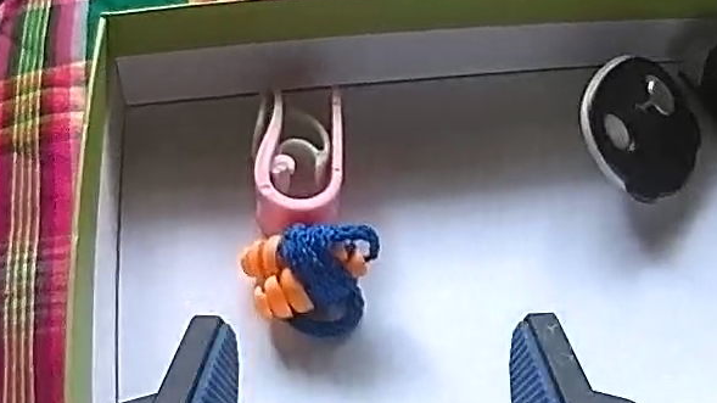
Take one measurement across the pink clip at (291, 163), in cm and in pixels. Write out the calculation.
True size ≈ 2.2 cm
Edges: (253, 164), (342, 162)
Size in pixels = √((342 - 253)² + (164 - 162)²) = 89 px
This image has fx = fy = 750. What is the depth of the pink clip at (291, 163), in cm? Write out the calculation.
Distance = focal length · true size / size in pixels = 750 · 2.2 / 89 = 18.5 cm
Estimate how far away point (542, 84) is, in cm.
23.2
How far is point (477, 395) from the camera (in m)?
0.163
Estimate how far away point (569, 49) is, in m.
0.231
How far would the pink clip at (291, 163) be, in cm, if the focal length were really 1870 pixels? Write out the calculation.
Distance = focal length · true size / size in pixels = 1870 · 2.2 / 89 = 46.2 cm
